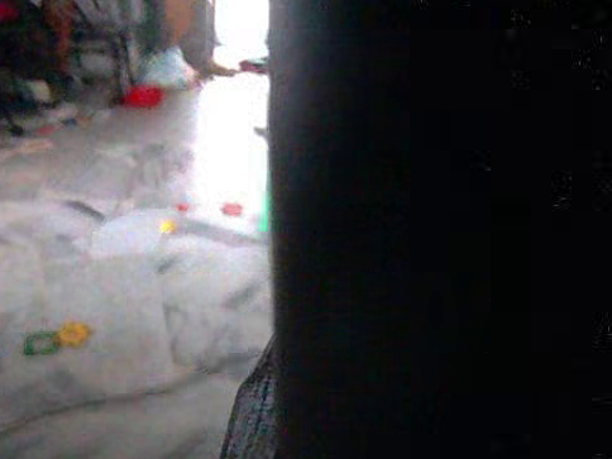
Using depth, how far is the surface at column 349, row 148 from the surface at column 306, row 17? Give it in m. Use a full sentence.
Measured in 3D, the distance from the surface at column 349, row 148 to the surface at column 306, row 17 is 0.013 m.
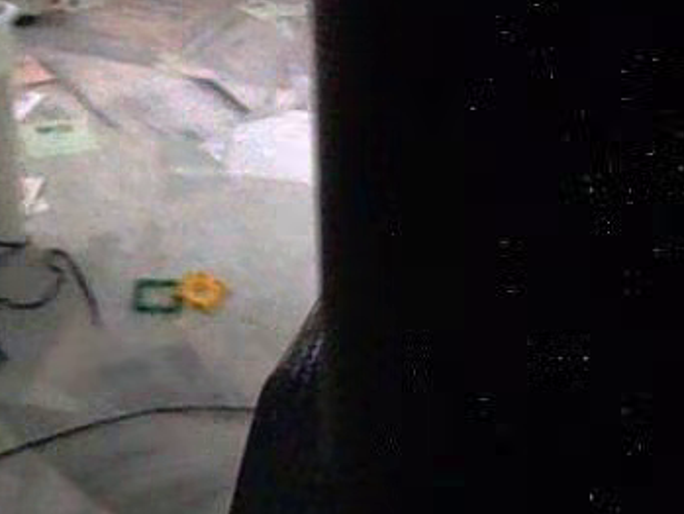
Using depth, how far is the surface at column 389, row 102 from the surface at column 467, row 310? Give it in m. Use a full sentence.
Measured in 3D, the distance from the surface at column 389, row 102 to the surface at column 467, row 310 is 0.017 m.
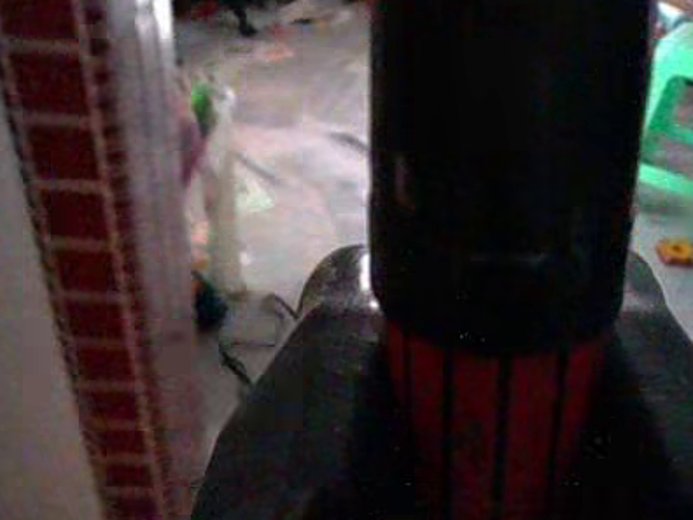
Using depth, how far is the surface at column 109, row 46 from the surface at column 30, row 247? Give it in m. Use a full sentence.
Measured in 3D, the distance from the surface at column 109, row 46 to the surface at column 30, row 247 is 0.161 m.
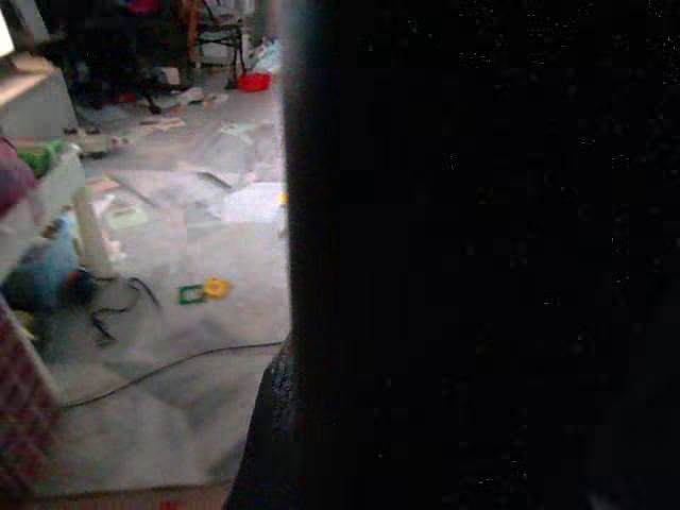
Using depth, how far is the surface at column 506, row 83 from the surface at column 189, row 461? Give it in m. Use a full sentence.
Measured in 3D, the distance from the surface at column 506, row 83 to the surface at column 189, row 461 is 0.980 m.
